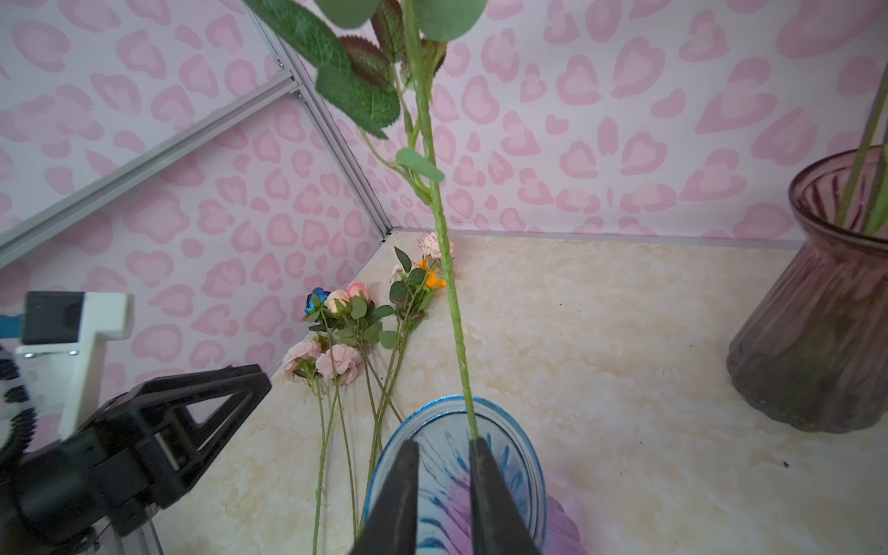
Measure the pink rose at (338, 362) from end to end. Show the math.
Physical size ≈ 6.6 cm
Opposite edges: (329, 350), (353, 380)
Size in the image = √((353 − 329)² + (380 − 350)²) = 38 px
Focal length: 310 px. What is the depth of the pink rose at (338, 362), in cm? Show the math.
Distance = focal length × physical size ÷ size in the image = 310 × 6.6 ÷ 38 = 53.8 cm
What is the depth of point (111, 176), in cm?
47.0
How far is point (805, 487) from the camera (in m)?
0.262
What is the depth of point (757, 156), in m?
0.387
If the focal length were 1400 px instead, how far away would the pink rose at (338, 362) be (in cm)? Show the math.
Distance = focal length × physical size ÷ size in the image = 1400 × 6.6 ÷ 38 = 243.2 cm
